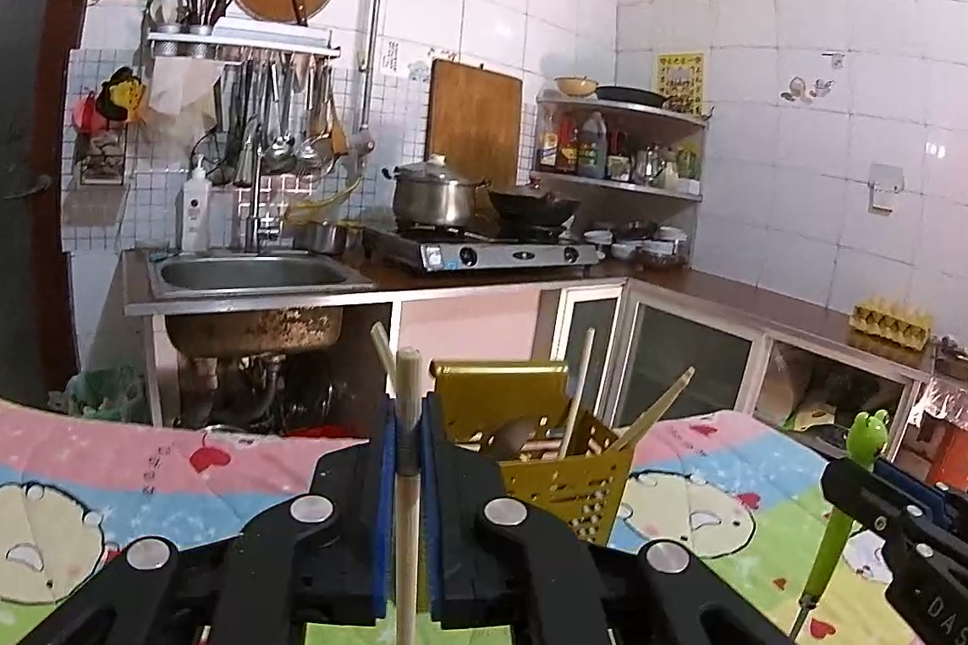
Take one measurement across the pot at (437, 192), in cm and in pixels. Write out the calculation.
Actual size ≈ 21.1 cm
Opposite edges: (434, 155), (434, 226)
Apparent size = 226 − 155 = 71 px
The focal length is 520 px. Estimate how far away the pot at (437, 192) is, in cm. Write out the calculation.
Depth = focal length × actual size ÷ apparent size = 520 × 21.1 ÷ 71 = 154.5 cm
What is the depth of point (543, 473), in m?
0.304
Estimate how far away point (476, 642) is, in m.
0.287
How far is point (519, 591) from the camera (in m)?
0.064
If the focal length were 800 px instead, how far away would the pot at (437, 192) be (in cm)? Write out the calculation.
Depth = focal length × actual size ÷ apparent size = 800 × 21.1 ÷ 71 = 237.7 cm
